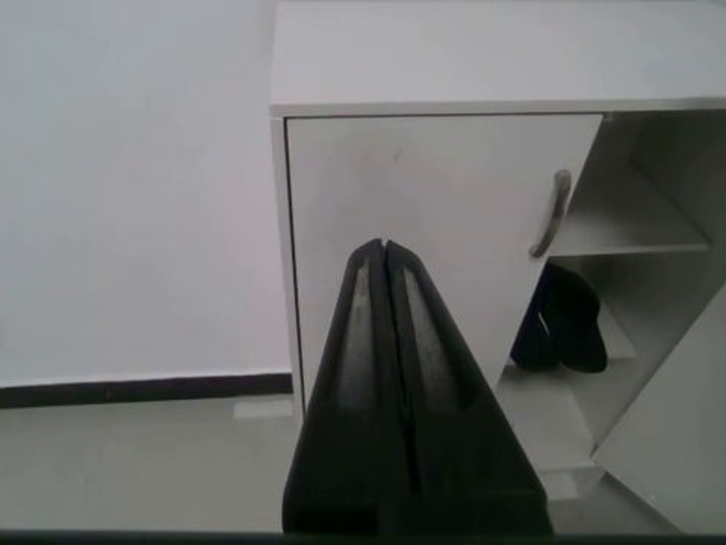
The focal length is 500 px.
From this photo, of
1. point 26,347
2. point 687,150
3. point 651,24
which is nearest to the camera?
point 651,24

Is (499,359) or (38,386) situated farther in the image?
(38,386)

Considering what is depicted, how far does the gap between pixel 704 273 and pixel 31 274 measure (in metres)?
0.927

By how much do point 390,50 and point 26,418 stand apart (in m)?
0.998

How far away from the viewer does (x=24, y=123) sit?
23.28 inches

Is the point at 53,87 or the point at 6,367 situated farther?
the point at 6,367

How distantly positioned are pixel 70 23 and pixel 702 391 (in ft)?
2.785

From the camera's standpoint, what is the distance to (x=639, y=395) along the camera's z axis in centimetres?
69.4

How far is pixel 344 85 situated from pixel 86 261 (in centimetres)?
57.8

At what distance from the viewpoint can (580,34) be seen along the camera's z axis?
1.462ft

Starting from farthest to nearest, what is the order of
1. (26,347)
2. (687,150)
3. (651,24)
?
(26,347) > (687,150) > (651,24)

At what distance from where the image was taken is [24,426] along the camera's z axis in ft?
3.070

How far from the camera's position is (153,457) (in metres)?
0.912

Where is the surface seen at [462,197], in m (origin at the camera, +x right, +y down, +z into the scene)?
(0.079, -0.060, 0.401)

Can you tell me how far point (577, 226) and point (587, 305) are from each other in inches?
8.44

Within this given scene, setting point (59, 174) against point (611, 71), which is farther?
point (59, 174)

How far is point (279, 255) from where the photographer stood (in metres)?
0.775

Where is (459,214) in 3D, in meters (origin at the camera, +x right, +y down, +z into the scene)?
(0.078, -0.048, 0.413)

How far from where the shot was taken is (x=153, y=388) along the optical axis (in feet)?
3.157

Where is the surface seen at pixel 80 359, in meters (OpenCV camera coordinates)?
(-0.523, 0.161, 0.896)

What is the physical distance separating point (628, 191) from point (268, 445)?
2.434 ft

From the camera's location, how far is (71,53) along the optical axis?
548 mm

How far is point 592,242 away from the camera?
1.856 feet
